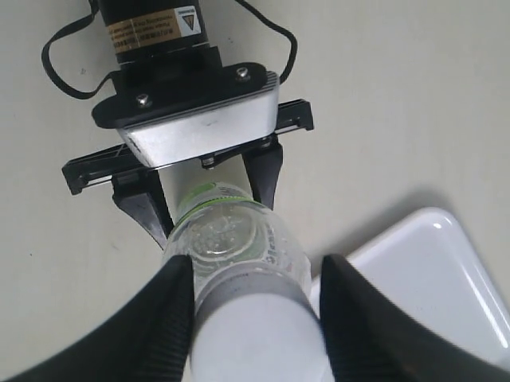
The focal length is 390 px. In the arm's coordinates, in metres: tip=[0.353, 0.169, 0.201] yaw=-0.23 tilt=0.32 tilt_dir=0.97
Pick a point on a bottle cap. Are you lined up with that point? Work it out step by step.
Bottle cap: pixel (255, 333)
Spot straight below the gripper: (258, 285)
Gap right in the picture: about -0.004 m
Gap up in the picture: about -0.004 m
Picture right, in the arm's axes = (cos(yaw), sin(yaw)) = (cos(-0.23), sin(-0.23)) = (0.974, -0.228)
Picture up, in the arm's axes = (-sin(yaw), cos(yaw)) = (0.228, 0.974)
Move = gap right * picture right + gap up * picture up = -0.004 * (0.974, -0.228) + (-0.004) * (0.228, 0.974) = (-0.005, -0.003) m
New position = tip + move = (0.353, 0.169) + (-0.005, -0.003) = (0.348, 0.166) m
Distance to move = sqrt((-0.005)^2 + (-0.003)^2) = 0.006 m
Lined up (within 0.02 m)? 0.006 < 0.02, so yes
